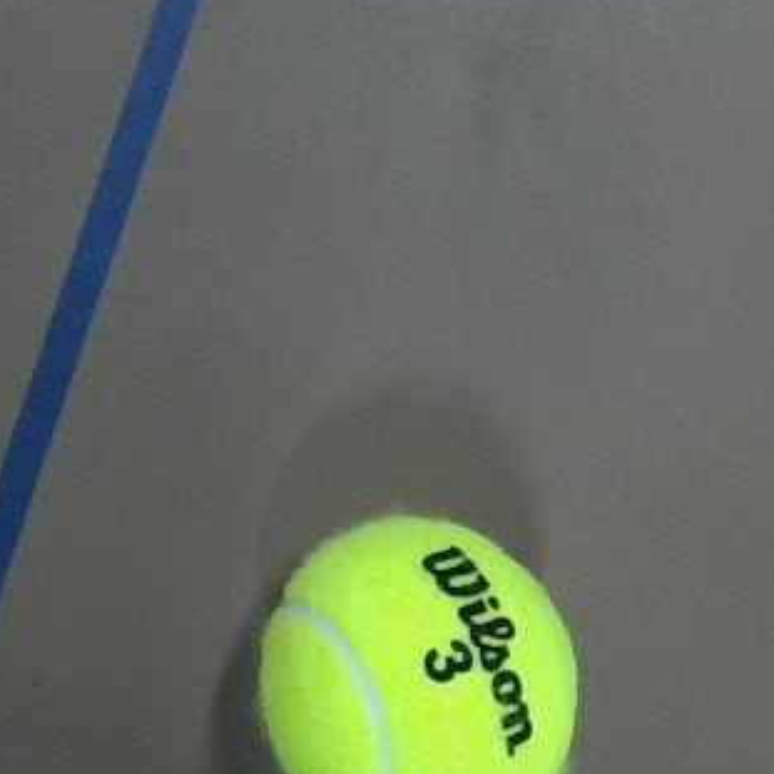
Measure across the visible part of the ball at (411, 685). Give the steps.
True size: about 6.5 cm
Edge pixels: (260, 685), (576, 685)
Apparent size = 576 - 260 = 316 px
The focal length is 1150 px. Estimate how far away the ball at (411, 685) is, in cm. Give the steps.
Distance from the camera = focal length * true size / apparent size = 1150 * 6.5 / 316 = 23.7 cm
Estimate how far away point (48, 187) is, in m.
0.292
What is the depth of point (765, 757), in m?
0.285
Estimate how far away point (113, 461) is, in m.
0.290
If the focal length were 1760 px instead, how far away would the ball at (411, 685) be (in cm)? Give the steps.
Distance from the camera = focal length * true size / apparent size = 1760 * 6.5 / 316 = 36.2 cm
